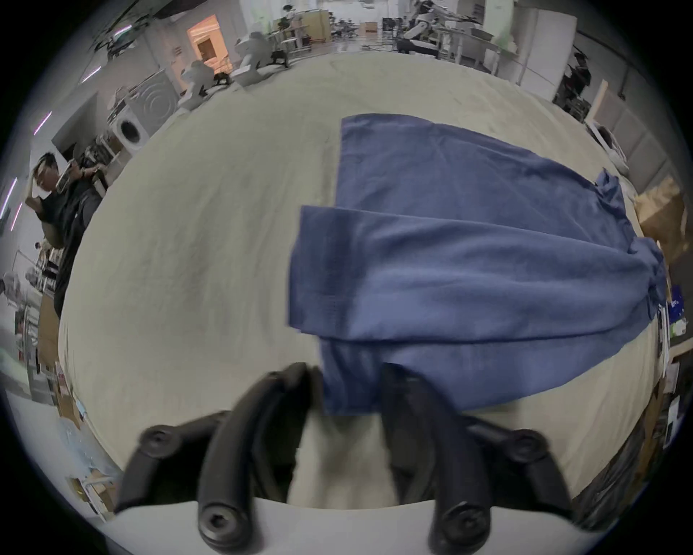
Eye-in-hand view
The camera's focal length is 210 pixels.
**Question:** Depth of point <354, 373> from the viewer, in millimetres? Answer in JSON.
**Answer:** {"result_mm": 133}

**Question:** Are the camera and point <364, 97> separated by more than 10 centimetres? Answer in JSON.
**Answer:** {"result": true}

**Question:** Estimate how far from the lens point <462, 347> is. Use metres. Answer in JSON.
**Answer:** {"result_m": 0.135}

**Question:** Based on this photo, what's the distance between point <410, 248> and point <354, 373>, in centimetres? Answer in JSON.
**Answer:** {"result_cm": 10.4}

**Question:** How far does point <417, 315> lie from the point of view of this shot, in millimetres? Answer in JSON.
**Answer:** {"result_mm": 141}

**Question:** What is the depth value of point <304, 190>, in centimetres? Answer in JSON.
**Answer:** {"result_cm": 15.1}

